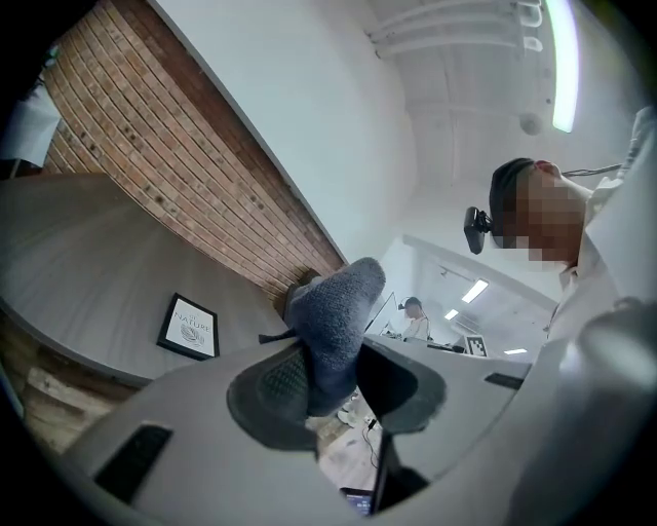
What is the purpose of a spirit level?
A spirit level is used to check whether a surface is horizontal or vertical.

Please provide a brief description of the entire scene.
A black gripper holds a fuzzy grey-blue item in an indoor room with grey tabletops, a brick wall and bright ceiling lights. A person wearing a dark cap with a device mounted at the front stands on the right, and another person is visible in the background. A small framed sign lies to the left of the gripper.

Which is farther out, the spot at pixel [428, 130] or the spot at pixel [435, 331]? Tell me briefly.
It's the spot at pixel [435, 331].

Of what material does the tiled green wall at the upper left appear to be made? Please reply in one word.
Brick

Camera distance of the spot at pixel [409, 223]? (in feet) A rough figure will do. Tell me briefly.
6 ft.

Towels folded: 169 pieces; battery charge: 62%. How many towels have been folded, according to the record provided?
A total of 169 pieces have been folded.

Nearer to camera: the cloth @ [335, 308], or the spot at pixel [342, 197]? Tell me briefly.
The cloth @ [335, 308], I think.

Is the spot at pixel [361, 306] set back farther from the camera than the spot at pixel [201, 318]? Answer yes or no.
no

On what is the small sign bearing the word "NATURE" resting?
The sign is resting on a grey tabletop.

